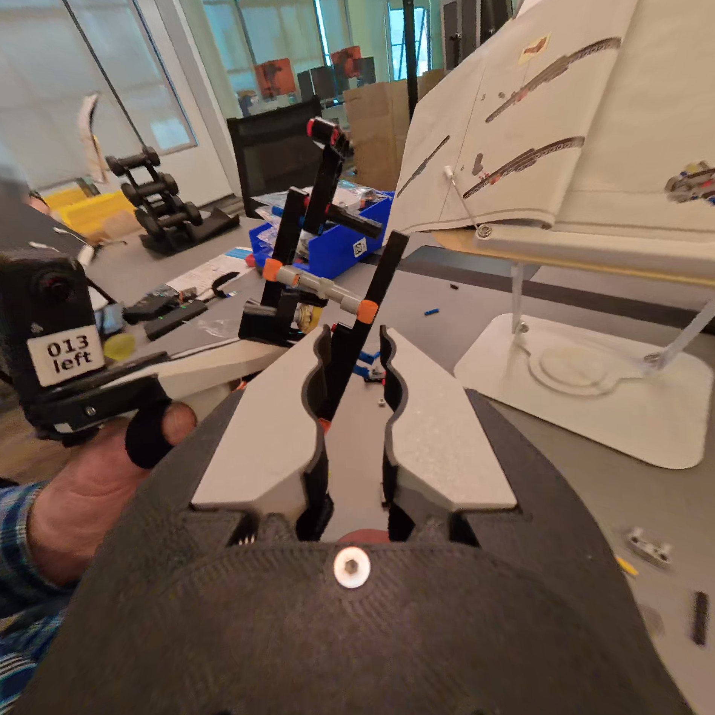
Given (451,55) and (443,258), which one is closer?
(443,258)

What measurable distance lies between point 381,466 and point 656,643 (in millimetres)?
216

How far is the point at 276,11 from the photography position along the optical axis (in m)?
4.28

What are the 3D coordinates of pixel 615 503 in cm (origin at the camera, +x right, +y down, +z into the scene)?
(21.4, 12.1, 25.3)

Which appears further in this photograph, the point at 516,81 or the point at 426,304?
the point at 426,304

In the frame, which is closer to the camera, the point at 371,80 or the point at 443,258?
the point at 443,258

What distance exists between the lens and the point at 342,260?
0.65 metres

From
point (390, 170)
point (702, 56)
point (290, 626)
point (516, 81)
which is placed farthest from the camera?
point (390, 170)

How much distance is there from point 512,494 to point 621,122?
1.015ft

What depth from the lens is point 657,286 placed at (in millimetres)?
442

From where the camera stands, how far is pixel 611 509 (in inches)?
9.85

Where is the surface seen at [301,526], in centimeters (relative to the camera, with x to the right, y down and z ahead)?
(-4.9, 14.8, 26.6)

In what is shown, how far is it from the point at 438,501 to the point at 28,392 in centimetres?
24.7

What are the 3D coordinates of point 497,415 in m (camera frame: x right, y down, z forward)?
(0.039, 0.016, 0.085)

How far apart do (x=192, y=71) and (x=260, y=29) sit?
3.910 ft

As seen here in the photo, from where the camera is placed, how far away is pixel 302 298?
14.5cm

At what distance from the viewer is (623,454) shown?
0.28 m

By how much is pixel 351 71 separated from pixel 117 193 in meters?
5.06

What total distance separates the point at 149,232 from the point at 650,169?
1.23m

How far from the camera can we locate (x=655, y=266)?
0.702ft

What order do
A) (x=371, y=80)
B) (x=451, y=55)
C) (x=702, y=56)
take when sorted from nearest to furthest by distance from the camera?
1. (x=702, y=56)
2. (x=451, y=55)
3. (x=371, y=80)

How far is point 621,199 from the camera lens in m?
0.23

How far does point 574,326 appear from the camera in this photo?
40.8cm
